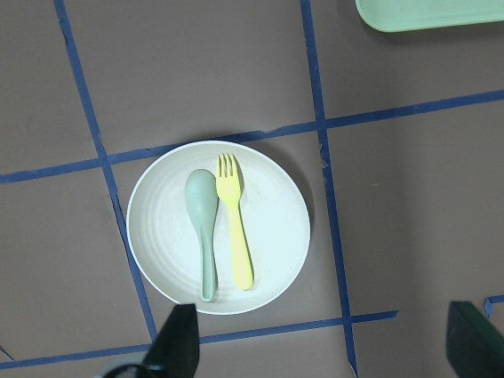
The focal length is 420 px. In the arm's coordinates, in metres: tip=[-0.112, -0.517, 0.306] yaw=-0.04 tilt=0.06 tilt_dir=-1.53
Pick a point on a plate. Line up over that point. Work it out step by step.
Plate: pixel (163, 239)
Going straight down, the gripper lands at: (306, 172)
Offset right in the picture ≈ -0.165 m
Offset up in the picture ≈ -0.074 m
Picture right, in the arm's axes = (cos(yaw), sin(yaw)) = (cos(-0.04), sin(-0.04)) = (0.999, -0.040)
Picture up, in the arm's axes = (-sin(yaw), cos(yaw)) = (0.040, 0.999)
Move = offset right * picture right + offset up * picture up = -0.165 * (0.999, -0.040) + (-0.074) * (0.040, 0.999) = (-0.168, -0.067) m
Goal = tip + move = (-0.112, -0.517) + (-0.168, -0.067) = (-0.280, -0.584) m
Distance to move = sqrt((-0.168)^2 + (-0.067)^2) = 0.181 m
Lined up before the move (within 0.02 m)? 0.181 >= 0.02, so no
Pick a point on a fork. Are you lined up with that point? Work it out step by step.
Fork: pixel (228, 184)
Going straight down, the gripper lands at: (306, 172)
Offset right in the picture ≈ -0.084 m
Offset up in the picture ≈ -0.007 m
Picture right, in the arm's axes = (cos(yaw), sin(yaw)) = (cos(-0.04), sin(-0.04)) = (0.999, -0.040)
Picture up, in the arm's axes = (-sin(yaw), cos(yaw)) = (0.040, 0.999)
Move = offset right * picture right + offset up * picture up = -0.084 * (0.999, -0.040) + (-0.007) * (0.040, 0.999) = (-0.084, -0.004) m
Goal = tip + move = (-0.112, -0.517) + (-0.084, -0.004) = (-0.196, -0.521) m
Distance to move = sqrt((-0.084)^2 + (-0.004)^2) = 0.084 m
Lined up (within 0.02 m)? 0.084 >= 0.02, so no
